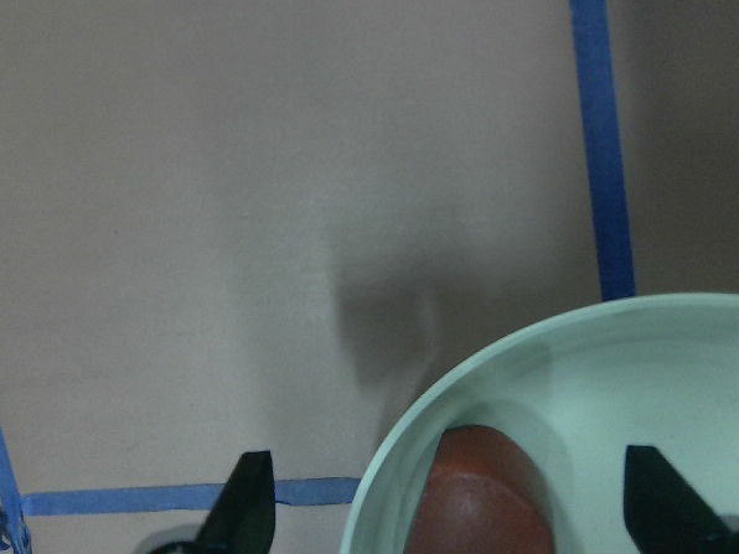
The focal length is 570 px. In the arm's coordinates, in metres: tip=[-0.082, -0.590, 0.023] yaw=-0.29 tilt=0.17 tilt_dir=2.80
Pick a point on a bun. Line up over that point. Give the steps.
Bun: pixel (477, 497)
Where the gripper would land: (444, 464)
Gap right in the picture ≈ 0.009 m
Gap up in the picture ≈ -0.003 m
Picture right, in the arm's axes = (cos(yaw), sin(yaw)) = (cos(-0.29), sin(-0.29)) = (0.958, -0.286)
Picture up, in the arm's axes = (-sin(yaw), cos(yaw)) = (0.286, 0.958)
Move = gap right × picture right + gap up × picture up = 0.009 × (0.958, -0.286) + (-0.003) × (0.286, 0.958) = (0.008, -0.005) m
New position = tip + move = (-0.082, -0.590) + (0.008, -0.005) = (-0.074, -0.595) m
Length of the move = √(0.008² + (-0.005)²) = 0.009 m
Lined up before moving (within 0.02 m)? 0.009 < 0.02, so yes
